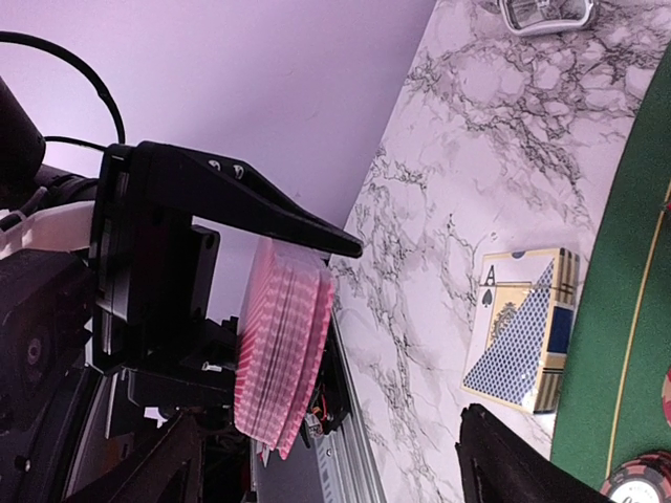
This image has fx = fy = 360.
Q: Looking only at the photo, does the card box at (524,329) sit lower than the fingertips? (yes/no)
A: no
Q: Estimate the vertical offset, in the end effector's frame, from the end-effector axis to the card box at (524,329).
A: down by 1.2 in
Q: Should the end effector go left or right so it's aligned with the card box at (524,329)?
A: right
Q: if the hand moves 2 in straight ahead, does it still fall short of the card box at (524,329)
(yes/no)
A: yes
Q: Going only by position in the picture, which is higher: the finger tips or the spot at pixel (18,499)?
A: the finger tips
